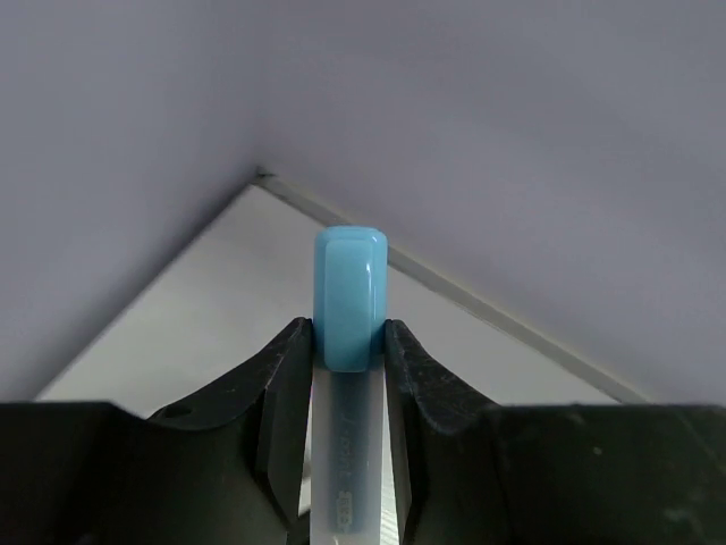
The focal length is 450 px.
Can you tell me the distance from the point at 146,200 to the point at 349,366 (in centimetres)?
36.7

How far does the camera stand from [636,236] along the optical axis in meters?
0.441

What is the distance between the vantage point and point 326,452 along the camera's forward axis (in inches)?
5.45

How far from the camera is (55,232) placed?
33.5cm

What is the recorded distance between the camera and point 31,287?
0.344 m

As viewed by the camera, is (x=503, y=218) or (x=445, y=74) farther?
(x=503, y=218)

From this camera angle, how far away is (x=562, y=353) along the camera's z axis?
0.593m

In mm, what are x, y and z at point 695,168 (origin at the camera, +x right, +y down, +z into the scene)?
(280, -94, 372)

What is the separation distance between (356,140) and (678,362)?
468 millimetres

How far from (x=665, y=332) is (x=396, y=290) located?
0.316m

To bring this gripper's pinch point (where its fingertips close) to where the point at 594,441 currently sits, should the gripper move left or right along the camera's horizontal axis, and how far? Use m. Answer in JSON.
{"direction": "right", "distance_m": 0.023}

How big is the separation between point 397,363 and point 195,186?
1.484 feet

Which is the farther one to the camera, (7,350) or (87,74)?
(7,350)

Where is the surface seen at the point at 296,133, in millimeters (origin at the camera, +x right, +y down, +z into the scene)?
(-86, -179, 546)

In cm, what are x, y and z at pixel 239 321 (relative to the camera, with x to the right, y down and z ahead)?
(-13.8, 4.7, 48.4)

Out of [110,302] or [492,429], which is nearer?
[492,429]

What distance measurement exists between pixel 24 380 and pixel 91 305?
0.084 meters

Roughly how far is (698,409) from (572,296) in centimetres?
54.8

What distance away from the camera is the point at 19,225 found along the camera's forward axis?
30.2 centimetres

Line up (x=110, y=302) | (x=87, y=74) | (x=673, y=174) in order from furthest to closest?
(x=110, y=302)
(x=673, y=174)
(x=87, y=74)

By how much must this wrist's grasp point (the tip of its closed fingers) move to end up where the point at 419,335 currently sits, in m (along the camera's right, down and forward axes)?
(0.070, 0.052, 0.386)

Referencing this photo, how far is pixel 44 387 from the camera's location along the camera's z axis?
42.0cm

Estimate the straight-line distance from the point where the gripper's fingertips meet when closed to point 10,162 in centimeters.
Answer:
26.1

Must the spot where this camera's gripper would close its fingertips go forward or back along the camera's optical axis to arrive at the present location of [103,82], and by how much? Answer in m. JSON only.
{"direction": "forward", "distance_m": 0.152}

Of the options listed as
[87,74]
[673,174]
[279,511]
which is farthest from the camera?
[673,174]

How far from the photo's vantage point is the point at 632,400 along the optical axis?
0.581 metres

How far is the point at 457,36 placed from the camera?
0.383 m
